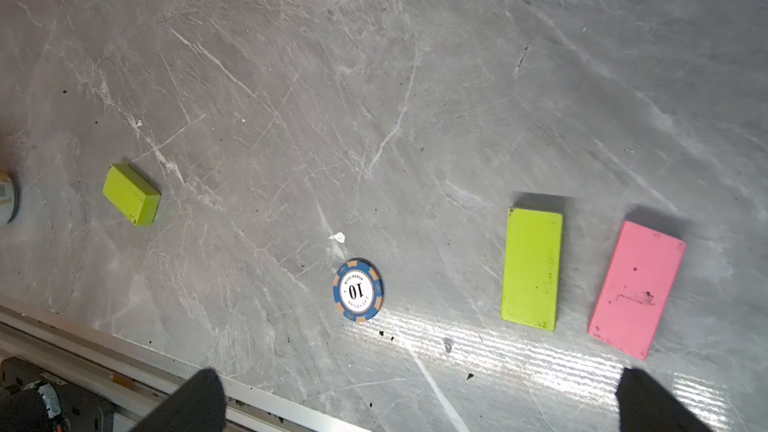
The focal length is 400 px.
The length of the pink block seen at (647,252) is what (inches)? 2.3 inches
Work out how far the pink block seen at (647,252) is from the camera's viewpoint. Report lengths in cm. 20.1 centimeters
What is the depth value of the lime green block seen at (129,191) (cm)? 36.8 centimeters
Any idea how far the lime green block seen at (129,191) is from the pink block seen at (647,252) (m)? 0.416 meters
